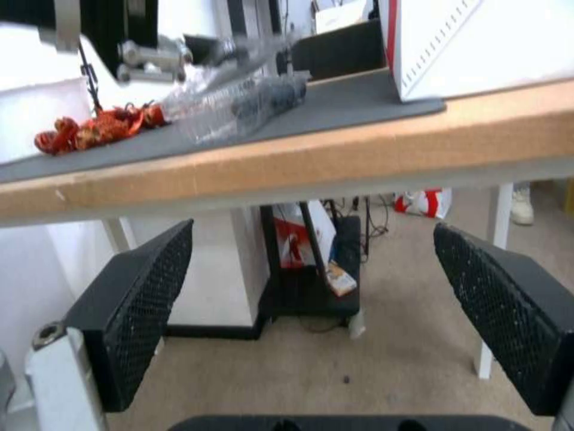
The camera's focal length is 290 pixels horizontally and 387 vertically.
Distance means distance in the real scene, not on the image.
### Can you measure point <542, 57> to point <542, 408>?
9.8 inches

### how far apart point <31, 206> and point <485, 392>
43.7 inches

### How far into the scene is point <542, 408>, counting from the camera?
2.9 inches

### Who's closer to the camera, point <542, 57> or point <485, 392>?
point <542, 57>

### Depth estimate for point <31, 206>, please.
11.9 inches

